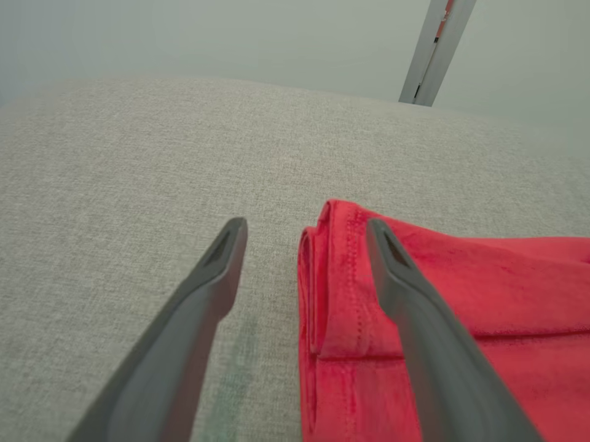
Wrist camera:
Which one is farther, camera-wise: point (126, 29) or point (192, 83)?
A. point (126, 29) B. point (192, 83)
A.
Which one is farther, camera-wise: point (525, 109) or point (387, 361)?
A. point (387, 361) B. point (525, 109)
B.
Which one is farther, camera-wise: point (510, 299) or point (252, 29)?
A. point (510, 299) B. point (252, 29)
B.
Straight-line distance, point (126, 29) to point (387, 361)?
A. 39cm B. 237cm C. 71cm D. 130cm
C.
Can you measure point (192, 83) to point (3, 376)?
A. 14cm B. 30cm
B.
Calculate the distance from point (525, 109) to point (510, 299).
A. 68cm B. 373cm C. 120cm D. 212cm
A.
